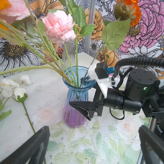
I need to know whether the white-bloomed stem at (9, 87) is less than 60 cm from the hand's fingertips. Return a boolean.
True
